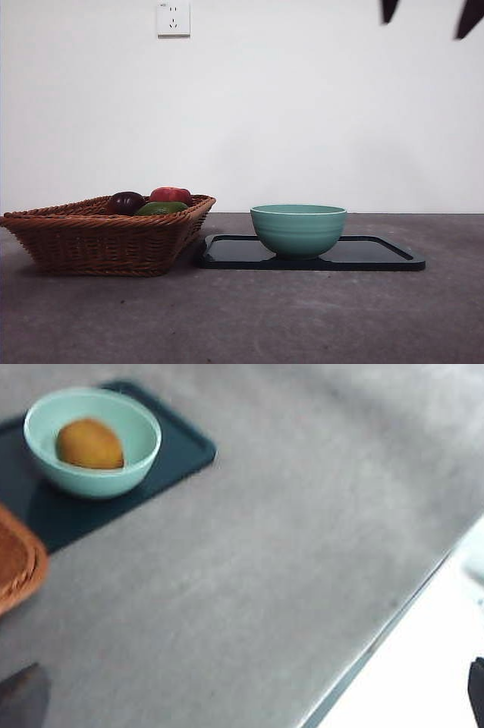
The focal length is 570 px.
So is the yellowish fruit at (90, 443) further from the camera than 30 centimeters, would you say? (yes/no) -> Yes
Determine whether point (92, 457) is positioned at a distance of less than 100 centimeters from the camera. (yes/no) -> Yes
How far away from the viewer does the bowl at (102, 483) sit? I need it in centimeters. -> 52.3 centimeters
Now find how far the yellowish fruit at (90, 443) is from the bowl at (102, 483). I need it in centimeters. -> 4.3 centimeters
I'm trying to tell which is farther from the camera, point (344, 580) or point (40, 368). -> Point (40, 368)
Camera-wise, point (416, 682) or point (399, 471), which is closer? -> Point (416, 682)
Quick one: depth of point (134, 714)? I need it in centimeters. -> 41.9 centimeters
